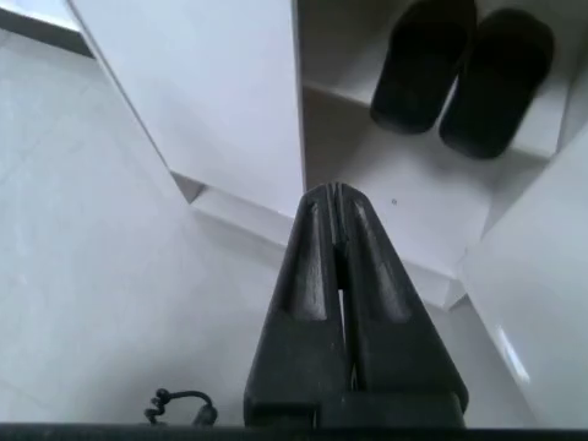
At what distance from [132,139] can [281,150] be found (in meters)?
0.60

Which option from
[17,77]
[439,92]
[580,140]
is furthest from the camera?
[17,77]

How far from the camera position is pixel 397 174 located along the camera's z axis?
2.324 ft

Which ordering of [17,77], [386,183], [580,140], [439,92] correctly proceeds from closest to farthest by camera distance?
[580,140]
[439,92]
[386,183]
[17,77]

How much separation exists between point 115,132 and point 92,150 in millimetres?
69

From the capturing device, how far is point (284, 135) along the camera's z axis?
0.50m

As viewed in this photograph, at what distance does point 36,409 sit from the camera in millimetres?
748

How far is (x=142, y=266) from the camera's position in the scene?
0.85 metres

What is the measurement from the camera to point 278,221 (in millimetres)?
823

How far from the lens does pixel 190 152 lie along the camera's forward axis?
652 millimetres

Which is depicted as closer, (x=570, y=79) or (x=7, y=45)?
(x=570, y=79)

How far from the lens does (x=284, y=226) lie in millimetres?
824

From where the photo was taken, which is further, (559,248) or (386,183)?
(386,183)

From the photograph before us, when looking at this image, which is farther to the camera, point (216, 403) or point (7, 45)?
point (7, 45)

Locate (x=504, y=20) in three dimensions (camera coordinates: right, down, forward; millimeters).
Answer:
(264, -252, 492)

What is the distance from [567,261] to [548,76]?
24.2 cm

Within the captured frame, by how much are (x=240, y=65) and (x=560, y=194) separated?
33.9 cm

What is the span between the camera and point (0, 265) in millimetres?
875

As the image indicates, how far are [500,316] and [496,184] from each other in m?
0.25

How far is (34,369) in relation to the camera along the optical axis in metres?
0.78

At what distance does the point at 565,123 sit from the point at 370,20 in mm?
274

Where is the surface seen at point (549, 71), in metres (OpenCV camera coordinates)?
(0.293, -0.171, 0.448)

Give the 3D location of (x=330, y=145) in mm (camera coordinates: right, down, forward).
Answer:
(66, -139, 737)
